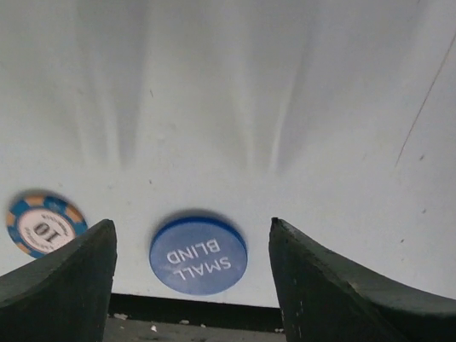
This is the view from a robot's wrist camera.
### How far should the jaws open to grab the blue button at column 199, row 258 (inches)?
1.9

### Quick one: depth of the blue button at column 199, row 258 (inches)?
7.2

